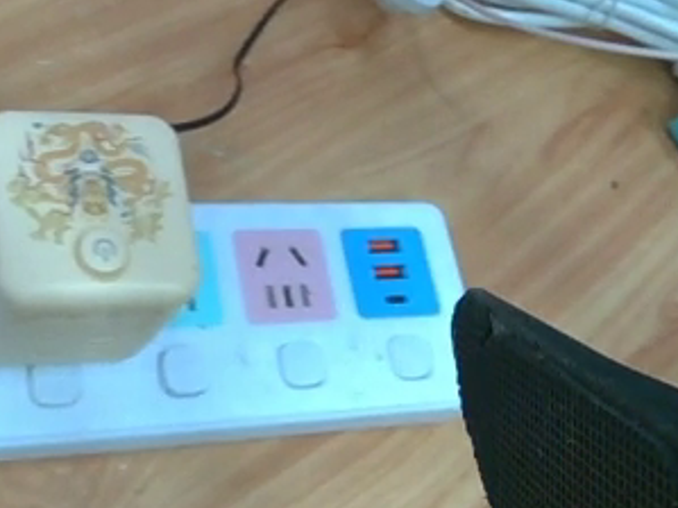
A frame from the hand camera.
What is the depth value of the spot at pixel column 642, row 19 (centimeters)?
roughly 47.9 cm

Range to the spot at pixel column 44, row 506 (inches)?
roughly 12.0 in

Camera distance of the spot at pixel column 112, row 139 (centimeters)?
roughly 26.1 cm

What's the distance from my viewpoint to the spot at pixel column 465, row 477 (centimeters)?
roughly 38.2 cm

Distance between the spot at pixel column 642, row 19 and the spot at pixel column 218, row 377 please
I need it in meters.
roughly 0.284 m

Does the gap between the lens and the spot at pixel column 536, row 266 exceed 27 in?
no

